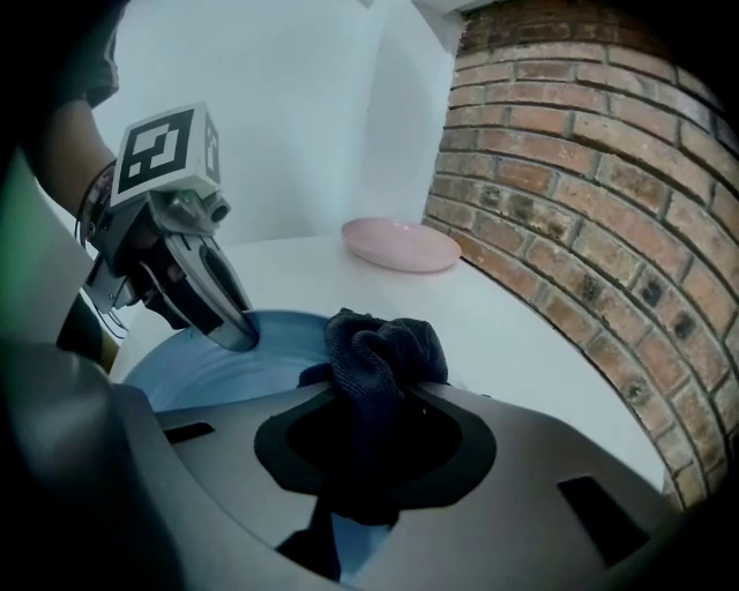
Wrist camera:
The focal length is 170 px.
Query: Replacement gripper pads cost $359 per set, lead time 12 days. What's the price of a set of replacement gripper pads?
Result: $359 per set
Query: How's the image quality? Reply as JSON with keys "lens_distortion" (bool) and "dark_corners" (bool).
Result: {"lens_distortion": true, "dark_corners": true}
Query: how far apart point x=450, y=263 and the bunched dark cloth at x=380, y=345
Round it.
Result: Close to 24 centimetres.
Query: What distance separates the bunched dark cloth at x=380, y=345 from the camera? Round it.
Result: 10 centimetres or so.
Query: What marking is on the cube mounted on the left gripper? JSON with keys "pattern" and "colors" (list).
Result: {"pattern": "square fiducial-style marker", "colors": ["black", "white"]}
Query: Say which is nearer to the lens: point x=236, y=324 or point x=450, y=263.
Result: Point x=236, y=324, by the look of it.
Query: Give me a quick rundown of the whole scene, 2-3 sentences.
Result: Wrist-style fisheye view over a white tabletop, with a gripper in the foreground holding a dark bunched cloth near a blue plate. A second hand-held gripper with a marker cube reaches in from the left over the blue plate. A pink plate sits further back, with a white wall behind and a brick wall on the right.
Query: For this image, determine the depth of the pink dish at x=400, y=245. Round it.
Result: Depth: 38 centimetres.
